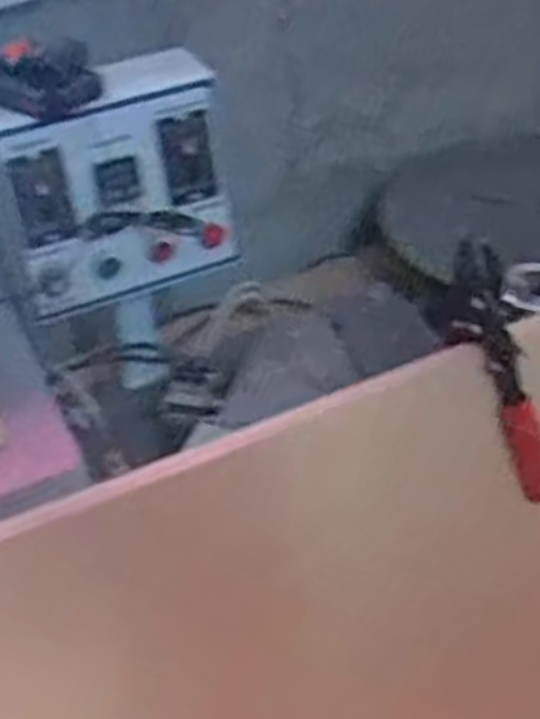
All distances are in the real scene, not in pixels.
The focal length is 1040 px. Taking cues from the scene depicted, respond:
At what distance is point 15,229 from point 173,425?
0.917ft

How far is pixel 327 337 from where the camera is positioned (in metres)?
1.189

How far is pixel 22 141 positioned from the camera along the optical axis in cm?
102.2

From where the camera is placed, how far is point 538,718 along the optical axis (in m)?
1.028

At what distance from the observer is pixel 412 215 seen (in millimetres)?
1674

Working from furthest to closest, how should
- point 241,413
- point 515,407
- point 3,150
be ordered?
point 241,413 > point 3,150 > point 515,407

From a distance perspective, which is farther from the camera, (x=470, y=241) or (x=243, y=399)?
(x=470, y=241)

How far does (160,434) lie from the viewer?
1.181m

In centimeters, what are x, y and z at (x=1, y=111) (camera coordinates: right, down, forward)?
(-26.7, -24.7, 101.9)

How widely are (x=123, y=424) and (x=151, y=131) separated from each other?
0.332 m

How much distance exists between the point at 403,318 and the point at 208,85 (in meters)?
0.416

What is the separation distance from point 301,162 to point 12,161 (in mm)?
680

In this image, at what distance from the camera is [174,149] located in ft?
3.577

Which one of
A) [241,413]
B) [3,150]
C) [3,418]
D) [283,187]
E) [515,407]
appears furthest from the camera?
[283,187]

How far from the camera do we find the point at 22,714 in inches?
37.35

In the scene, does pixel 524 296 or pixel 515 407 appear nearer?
pixel 515 407

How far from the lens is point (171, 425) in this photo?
1173 millimetres

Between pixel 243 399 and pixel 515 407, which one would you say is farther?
pixel 243 399

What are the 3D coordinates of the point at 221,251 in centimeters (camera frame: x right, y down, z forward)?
(-5.4, -12.0, 115.7)

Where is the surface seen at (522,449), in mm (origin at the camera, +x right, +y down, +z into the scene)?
(188, 66, 790)

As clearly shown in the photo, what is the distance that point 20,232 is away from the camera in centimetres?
107.5

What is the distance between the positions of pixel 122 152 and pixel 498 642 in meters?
0.608

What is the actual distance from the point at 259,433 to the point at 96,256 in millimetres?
490
